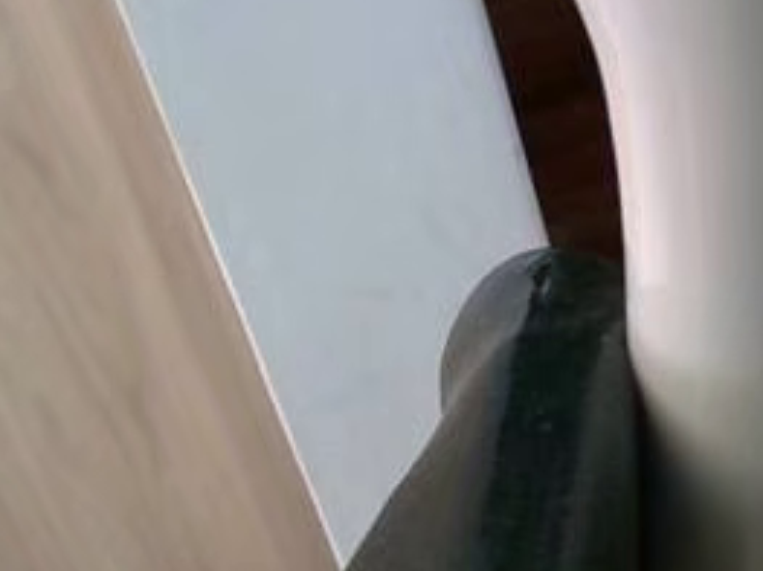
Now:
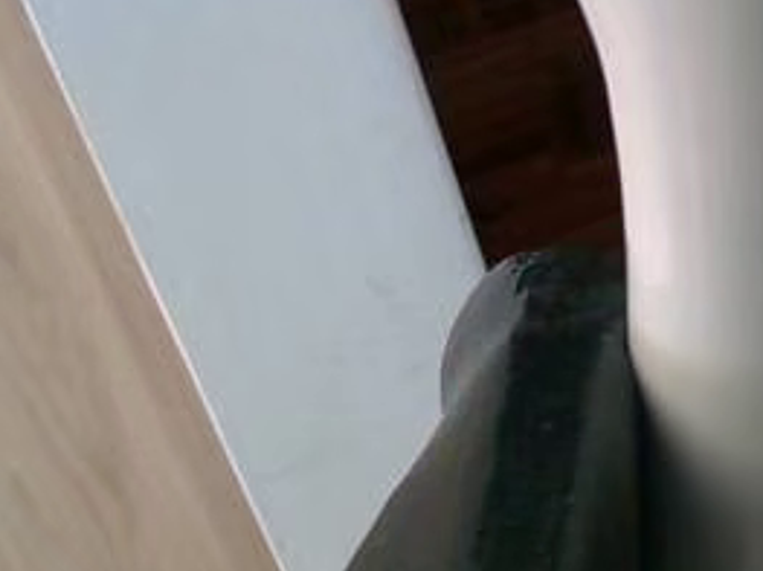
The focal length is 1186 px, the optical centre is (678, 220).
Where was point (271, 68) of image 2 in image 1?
out of view
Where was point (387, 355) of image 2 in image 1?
[434, 293]
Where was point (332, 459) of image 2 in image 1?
[373, 397]
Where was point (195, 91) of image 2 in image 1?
[253, 8]
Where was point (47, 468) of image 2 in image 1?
[74, 391]
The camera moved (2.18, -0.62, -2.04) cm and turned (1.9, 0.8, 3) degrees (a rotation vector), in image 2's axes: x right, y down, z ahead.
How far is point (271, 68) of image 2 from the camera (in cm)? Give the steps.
Match in image 1: out of view, so can't triangulate
Estimated depth: about 53.5 cm
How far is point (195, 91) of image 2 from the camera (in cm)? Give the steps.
Match in image 1: (253, 8)
Lens distortion: small
Corrected for the turn = (253, 8) rotated by (-1.9, -0.8, -3) degrees = (227, 70)
Shift in x = 227 - 195 = 32 px
Pixels from centre = 227 - 678 = -451 px
Depth = (focal length * move right - pixels from centre * move ahead) / shift = (1186 * 2.18 - (-451) * (-2.04)) / 32 = (2585.48 - 920.04) / 32 = 1665.44 / 32 = 52.0 cm
